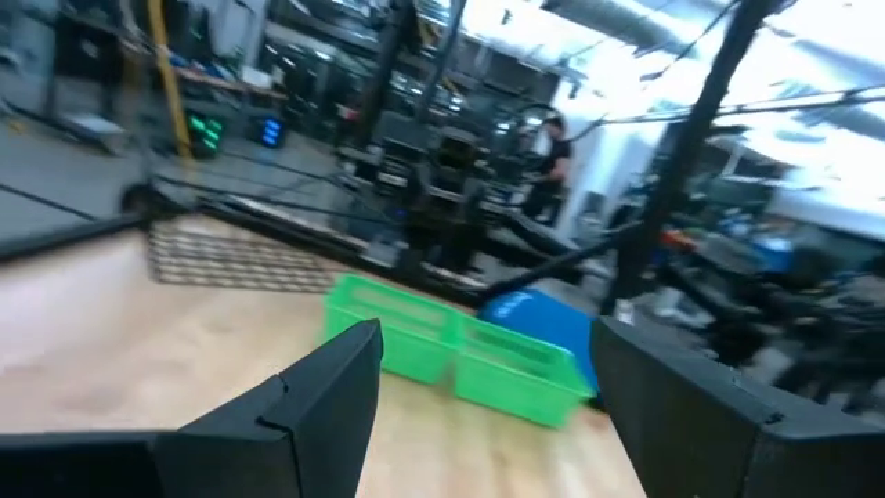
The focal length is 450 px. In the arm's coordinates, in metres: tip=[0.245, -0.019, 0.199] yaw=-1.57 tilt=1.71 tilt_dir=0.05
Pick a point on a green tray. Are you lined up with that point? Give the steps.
Green tray: pixel (407, 360)
Spot straight below the gripper: below the image
Offset right in the image ≈ 0.006 m
Offset up in the image ≈ 0.347 m
Image right, in the arm's axes = (cos(yaw), sin(yaw)) = (cos(-1.57), sin(-1.57)) = (0.001, -1.000)
Image up, in the arm's axes = (-sin(yaw), cos(yaw)) = (1.000, 0.001)
Move = offset right * image right + offset up * image up = 0.006 * (0.001, -1.000) + 0.347 * (1.000, 0.001) = (0.347, -0.006) m
Goal = tip + move = (0.245, -0.019) + (0.347, -0.006) = (0.592, -0.025) m
Distance to move = sqrt(0.347^2 + (-0.006)^2) = 0.347 m
Lined up (within 0.02 m)? 0.347 >= 0.02, so no
